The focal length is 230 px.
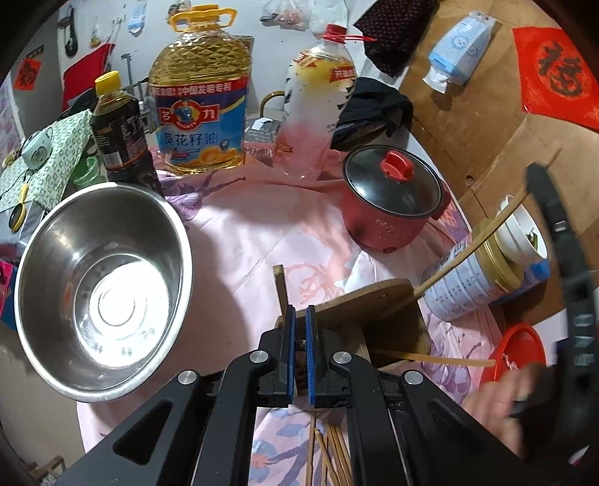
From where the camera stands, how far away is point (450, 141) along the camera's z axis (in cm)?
61.0

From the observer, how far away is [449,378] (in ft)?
1.022

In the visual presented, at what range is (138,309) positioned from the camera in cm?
26.3

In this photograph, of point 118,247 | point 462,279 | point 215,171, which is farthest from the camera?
point 215,171

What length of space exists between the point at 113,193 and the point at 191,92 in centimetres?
17.5

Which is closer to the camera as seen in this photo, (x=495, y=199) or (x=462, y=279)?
(x=462, y=279)

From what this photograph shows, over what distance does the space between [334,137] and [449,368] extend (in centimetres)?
80.1

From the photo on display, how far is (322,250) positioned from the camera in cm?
38.8

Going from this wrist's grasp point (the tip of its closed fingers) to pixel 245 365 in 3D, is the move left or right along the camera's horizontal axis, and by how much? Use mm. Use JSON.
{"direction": "left", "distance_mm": 19}

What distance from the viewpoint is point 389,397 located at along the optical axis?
62 millimetres

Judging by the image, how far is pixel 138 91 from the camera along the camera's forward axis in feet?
4.451

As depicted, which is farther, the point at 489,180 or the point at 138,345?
the point at 489,180

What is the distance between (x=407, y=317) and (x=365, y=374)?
171 mm

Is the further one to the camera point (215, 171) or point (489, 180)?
point (489, 180)

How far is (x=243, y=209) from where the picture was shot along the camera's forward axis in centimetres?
39.1

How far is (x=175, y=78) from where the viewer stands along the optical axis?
8.34 inches

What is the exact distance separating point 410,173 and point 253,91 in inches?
90.19

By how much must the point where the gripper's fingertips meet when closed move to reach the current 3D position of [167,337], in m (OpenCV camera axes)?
(-0.124, 0.043, 0.048)

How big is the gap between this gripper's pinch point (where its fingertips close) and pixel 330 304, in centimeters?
3.1

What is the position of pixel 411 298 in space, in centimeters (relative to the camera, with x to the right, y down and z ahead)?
(9.8, 3.9, 18.5)

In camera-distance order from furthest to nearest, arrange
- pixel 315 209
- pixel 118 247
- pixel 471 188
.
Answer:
pixel 471 188
pixel 315 209
pixel 118 247

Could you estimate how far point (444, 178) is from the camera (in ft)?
2.192

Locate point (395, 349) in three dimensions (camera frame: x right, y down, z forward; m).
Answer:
(0.103, 0.104, 0.221)

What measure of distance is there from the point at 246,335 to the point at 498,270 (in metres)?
0.369

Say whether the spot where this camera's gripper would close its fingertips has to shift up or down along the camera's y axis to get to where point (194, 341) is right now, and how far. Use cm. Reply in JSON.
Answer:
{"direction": "down", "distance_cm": 8.3}

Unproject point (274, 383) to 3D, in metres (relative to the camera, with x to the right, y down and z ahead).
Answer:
(-0.009, 0.044, 0.070)

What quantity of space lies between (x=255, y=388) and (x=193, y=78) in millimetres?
347
